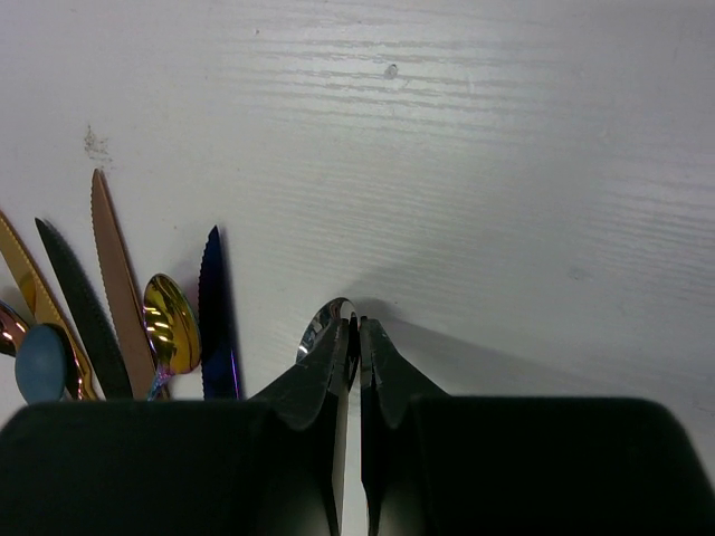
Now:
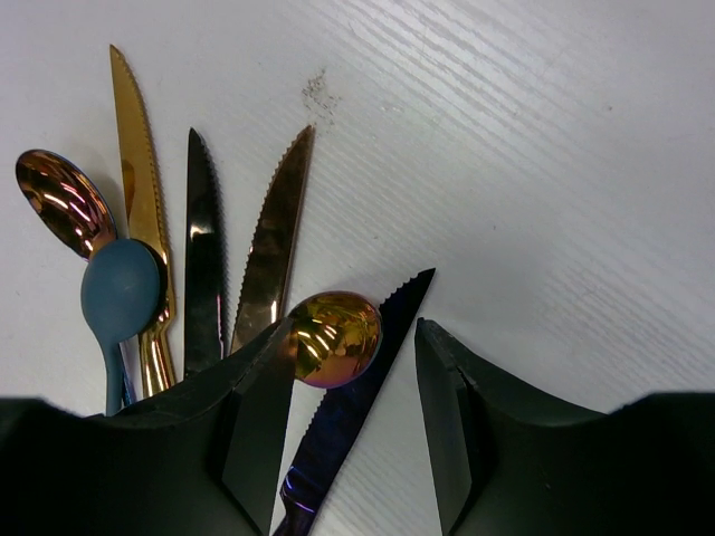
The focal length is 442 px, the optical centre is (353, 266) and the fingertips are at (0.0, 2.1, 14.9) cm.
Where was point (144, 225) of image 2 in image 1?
[42, 309]
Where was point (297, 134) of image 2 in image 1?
[92, 181]
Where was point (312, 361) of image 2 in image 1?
[166, 347]
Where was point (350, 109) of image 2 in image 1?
[116, 143]
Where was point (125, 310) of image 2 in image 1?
[50, 381]
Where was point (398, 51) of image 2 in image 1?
[122, 82]
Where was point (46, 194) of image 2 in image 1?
out of view
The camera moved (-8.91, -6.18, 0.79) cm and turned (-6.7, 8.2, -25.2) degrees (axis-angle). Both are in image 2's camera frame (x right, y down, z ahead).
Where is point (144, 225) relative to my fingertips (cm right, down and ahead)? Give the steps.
Match in image 1: (42, 309)
Lens distortion: small
With the camera's turn undone = (42, 309) rotated by (6.7, -8.2, 25.2) degrees = (-42, 90)
Disparity in x = -42 - 144 = -186 px
Pixels from centre = -42 - 353 = -395 px
Depth = (focal length × move right - pixels from centre × move ahead) / disparity = (442 × (-8.91) - (-395) × 0.79) / (-186) = (-3938.22 - (-312.05)) / (-186) = -3626.17 / (-186) = 19.5 cm
Right of the camera = (x - centre x) × depth / focal length = (144 - 353) × 19.5 / 442 = -9.2 cm
Down from the camera = (y - centre y) × depth / focal length = (225 - 266) × 19.5 / 442 = -1.8 cm
From the fingertips = (right, down, depth) - fingertips = (-9.2, -1.8, 19.5) - (0.0, 2.1, 14.9) = (-9.2, -3.9, 4.6) cm
Between the fingers? no
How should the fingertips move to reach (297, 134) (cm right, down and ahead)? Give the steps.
Match in image 1: (92, 181)
Lens distortion: small
With the camera's turn undone = (92, 181) rotated by (6.7, -8.2, 25.2) degrees = (70, -19)
Disparity in x = 70 - 297 = -227 px
Pixels from centre = 70 - 353 = -283 px
Depth = (focal length × move right - pixels from centre × move ahead) / disparity = (442 × (-8.91) - (-283) × 0.79) / (-227) = (-3938.22 - (-223.57)) / (-227) = -3714.65 / (-227) = 16.4 cm
Right of the camera = (x - centre x) × depth / focal length = (297 - 353) × 16.4 / 442 = -2.1 cm
Down from the camera = (y - centre y) × depth / focal length = (134 - 266) × 16.4 / 442 = -4.9 cm
From the fingertips = (right, down, depth) - fingertips = (-2.1, -4.9, 16.4) - (0.0, 2.1, 14.9) = (-2.1, -7.0, 1.5) cm
Between the fingers? no
